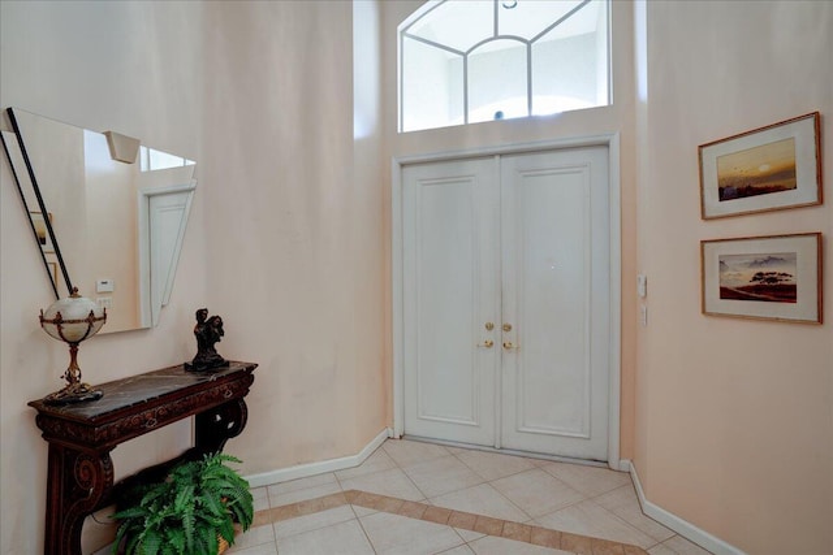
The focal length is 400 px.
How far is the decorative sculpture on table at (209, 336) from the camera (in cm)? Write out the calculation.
Endpoints: (206, 308), (192, 371)
Real size ~ 38.0 cm
Apparent size = sqrt((206 - 192)**2 + (371 - 308)**2) = 65 px
Depth = focal length * real size / apparent size = 400 * 38.0 / 65 = 233.8 cm
